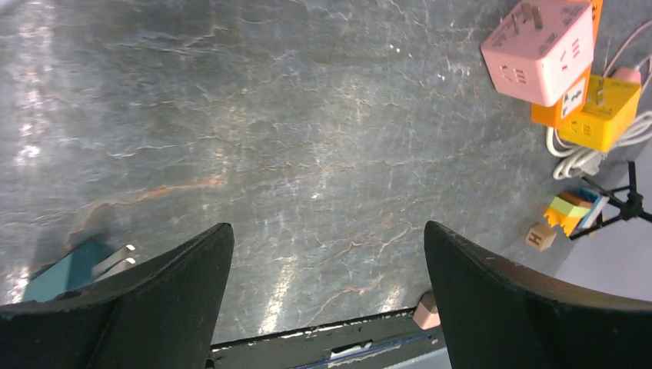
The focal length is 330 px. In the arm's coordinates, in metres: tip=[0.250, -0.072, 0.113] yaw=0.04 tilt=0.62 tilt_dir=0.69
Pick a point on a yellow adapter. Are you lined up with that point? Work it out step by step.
Yellow adapter: pixel (598, 124)
Going straight down, the gripper lands at: (251, 145)
Gap right in the picture ≈ 0.381 m
Gap up in the picture ≈ -0.038 m (measured parallel to the ground, though from here the point appears above the landing spot)
Picture right, in the arm's axes = (cos(yaw), sin(yaw)) = (cos(0.04), sin(0.04)) = (0.999, 0.040)
Picture up, in the arm's axes = (-sin(yaw), cos(yaw)) = (-0.040, 0.999)
Move = gap right × picture right + gap up × picture up = 0.381 × (0.999, 0.040) + (-0.038) × (-0.040, 0.999) = (0.382, -0.023) m
Goal = tip + move = (0.250, -0.072) + (0.382, -0.023) = (0.632, -0.095) m
Distance to move = √(0.382² + (-0.023)²) = 0.383 m
Lined up (within 0.02 m)? 0.383 ≥ 0.02, so no
